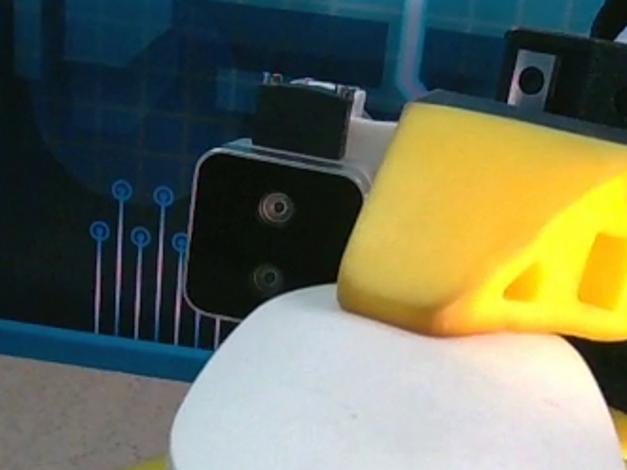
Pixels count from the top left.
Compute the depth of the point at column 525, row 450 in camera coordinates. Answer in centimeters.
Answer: 6.2
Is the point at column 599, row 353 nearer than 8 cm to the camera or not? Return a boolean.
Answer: False
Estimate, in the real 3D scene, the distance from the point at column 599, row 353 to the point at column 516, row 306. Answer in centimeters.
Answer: 7.1
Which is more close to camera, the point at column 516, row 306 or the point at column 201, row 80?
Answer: point at column 516, row 306
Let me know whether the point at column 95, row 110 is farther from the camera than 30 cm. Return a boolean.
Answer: True
